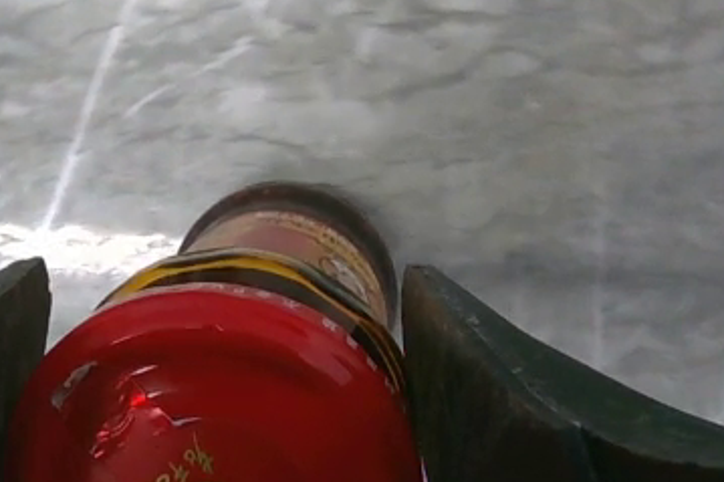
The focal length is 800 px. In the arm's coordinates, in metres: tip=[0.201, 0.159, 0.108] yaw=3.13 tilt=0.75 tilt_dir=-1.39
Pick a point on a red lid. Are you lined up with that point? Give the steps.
Red lid: pixel (214, 470)
Going straight down, the gripper lands at: (220, 282)
Offset right in the picture: about 0.007 m
Offset up in the picture: about -0.019 m
Picture right, in the arm's axes = (cos(yaw), sin(yaw)) = (cos(3.13), sin(3.13)) = (-1.000, 0.012)
Picture up, in the arm's axes = (-sin(yaw), cos(yaw)) = (-0.012, -1.000)
Move = offset right * picture right + offset up * picture up = 0.007 * (-1.000, 0.012) + (-0.019) * (-0.012, -1.000) = (-0.007, 0.019) m
New position = tip + move = (0.201, 0.159) + (-0.007, 0.019) = (0.194, 0.178) m
Length of the move = sqrt((-0.007)^2 + 0.019^2) = 0.02025 m
Lined up (within 0.02 m)? 0.02025 >= 0.02, so no
